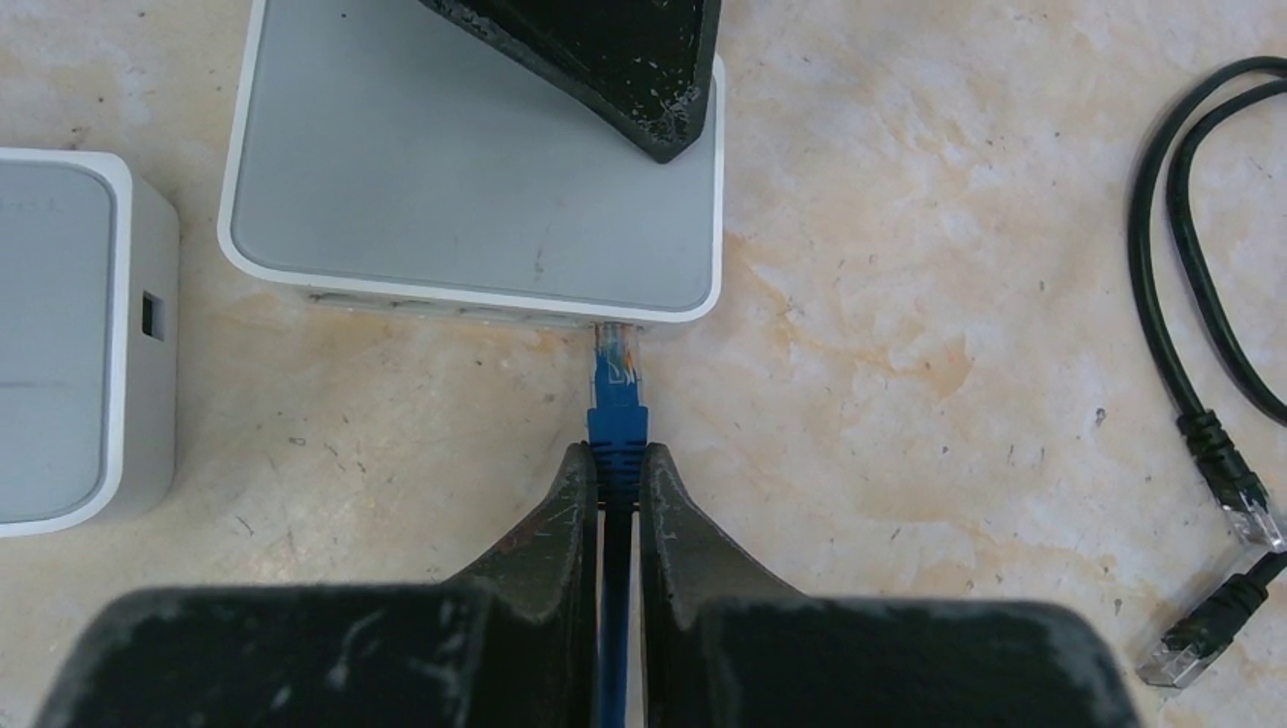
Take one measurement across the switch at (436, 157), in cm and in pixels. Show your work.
Actual span ≈ 10.3 cm
Endpoints: (230, 136), (723, 187)
Apparent span = √((723 − 230)² + (187 − 136)²) = 496 px
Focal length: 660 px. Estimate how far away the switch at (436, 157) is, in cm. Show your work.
Distance = focal length × actual span / apparent span = 660 × 10.3 / 496 = 13.7 cm
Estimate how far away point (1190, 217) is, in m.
0.22
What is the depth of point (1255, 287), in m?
0.23
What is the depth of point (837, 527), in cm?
17.3
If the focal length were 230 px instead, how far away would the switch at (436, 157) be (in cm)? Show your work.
Distance = focal length × actual span / apparent span = 230 × 10.3 / 496 = 4.8 cm
